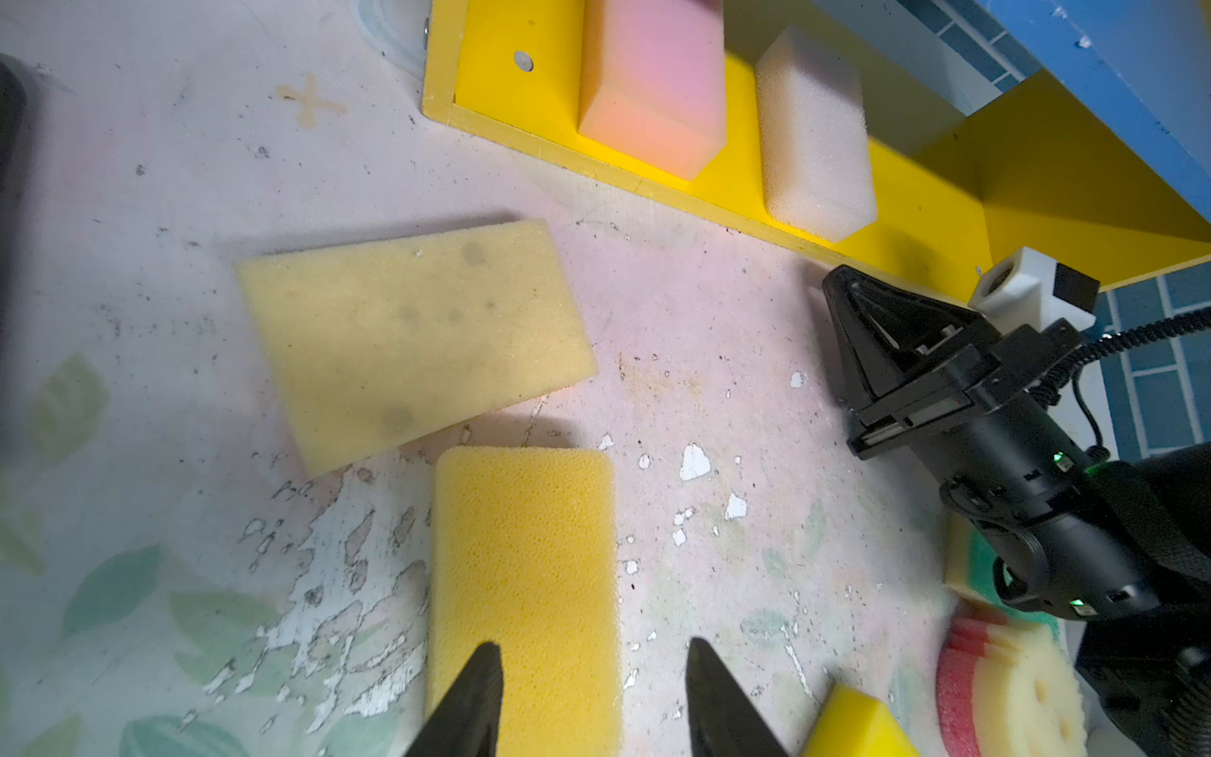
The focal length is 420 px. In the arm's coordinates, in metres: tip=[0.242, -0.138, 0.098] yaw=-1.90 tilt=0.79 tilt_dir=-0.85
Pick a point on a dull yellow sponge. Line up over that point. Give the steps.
Dull yellow sponge: pixel (523, 590)
Going straight down, the gripper lands at: (502, 602)
Error right in the picture ≈ 0.007 m
Error up in the picture ≈ 0.004 m
Picture right, in the arm's axes = (cos(yaw), sin(yaw)) = (cos(-1.90), sin(-1.90)) = (-0.323, -0.946)
Picture up, in the arm's axes = (-sin(yaw), cos(yaw)) = (0.946, -0.323)
Move = error right × picture right + error up × picture up = 0.007 × (-0.323, -0.946) + 0.004 × (0.946, -0.323) = (0.002, -0.008) m
New position = tip + move = (0.242, -0.138) + (0.002, -0.008) = (0.244, -0.146) m
Distance to move = √(0.002² + (-0.008)²) = 0.008 m
Lined up to begin with (within 0.02 m)? 0.008 < 0.02, so yes
